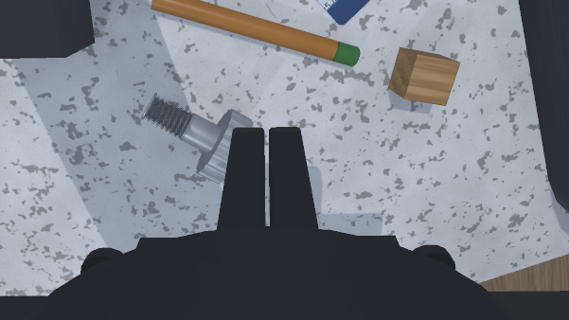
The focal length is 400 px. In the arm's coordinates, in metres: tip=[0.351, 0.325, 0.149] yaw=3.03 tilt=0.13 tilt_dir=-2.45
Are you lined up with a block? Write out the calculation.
Block: at (423, 76)
Where the gripper would land: (245, 61)
Offset right in the picture ≈ 0.090 m
Offset up in the picture ≈ -0.005 m
Picture right, in the arm's axes = (cos(yaw), sin(yaw)) = (cos(3.03), sin(3.03)) = (-0.994, 0.111)
Picture up, in the arm's axes = (-sin(yaw), cos(yaw)) = (-0.111, -0.994)
Move = offset right × picture right + offset up × picture up = 0.090 × (-0.994, 0.111) + (-0.005) × (-0.111, -0.994) = (-0.089, 0.015) m
Goal = tip + move = (0.351, 0.325) + (-0.089, 0.015) = (0.262, 0.340) m
Length of the move = √((-0.089)² + 0.015²) = 0.090 m
Lined up (within 0.02 m)? 0.090 ≥ 0.02, so no
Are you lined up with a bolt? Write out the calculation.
Bolt: at (200, 133)
Where the gripper would land: (245, 61)
Offset right in the picture ≈ -0.025 m
Offset up in the picture ≈ -0.030 m
Picture right, in the arm's axes = (cos(yaw), sin(yaw)) = (cos(3.03), sin(3.03)) = (-0.994, 0.111)
Picture up, in the arm's axes = (-sin(yaw), cos(yaw)) = (-0.111, -0.994)
Move = offset right × picture right + offset up × picture up = -0.025 × (-0.994, 0.111) + (-0.030) × (-0.111, -0.994) = (0.028, 0.027) m
Goal = tip + move = (0.351, 0.325) + (0.028, 0.027) = (0.379, 0.352) m
Length of the move = √(0.028² + 0.027²) = 0.039 m
Lined up (within 0.02 m)? 0.039 ≥ 0.02, so no
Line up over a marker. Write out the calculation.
Marker: at (240, 24)
Where the gripper would land: (245, 61)
Offset right in the picture ≈ -0.002 m
Offset up in the picture ≈ 0.022 m
Picture right, in the arm's axes = (cos(yaw), sin(yaw)) = (cos(3.03), sin(3.03)) = (-0.994, 0.111)
Picture up, in the arm's axes = (-sin(yaw), cos(yaw)) = (-0.111, -0.994)
Move = offset right × picture right + offset up × picture up = -0.002 × (-0.994, 0.111) + 0.022 × (-0.111, -0.994) = (0.000, -0.022) m
Goal = tip + move = (0.351, 0.325) + (0.000, -0.022) = (0.351, 0.303) m
Length of the move = √(0.000² + (-0.022)²) = 0.022 m
Lined up to begin with (within 0.02 m)? 0.022 ≥ 0.02, so no
